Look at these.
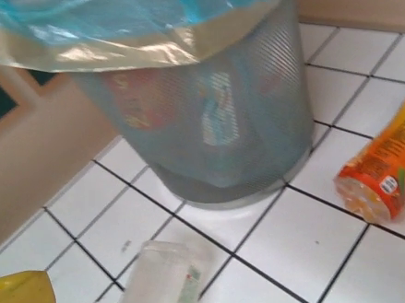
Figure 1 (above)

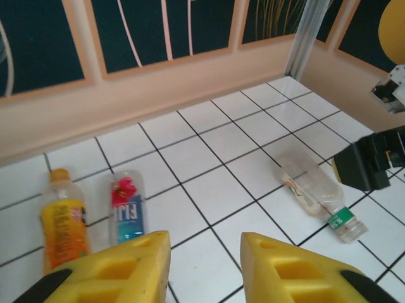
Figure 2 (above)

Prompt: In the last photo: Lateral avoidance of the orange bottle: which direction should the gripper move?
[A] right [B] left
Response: A

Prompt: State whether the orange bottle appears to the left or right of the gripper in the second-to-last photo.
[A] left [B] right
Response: B

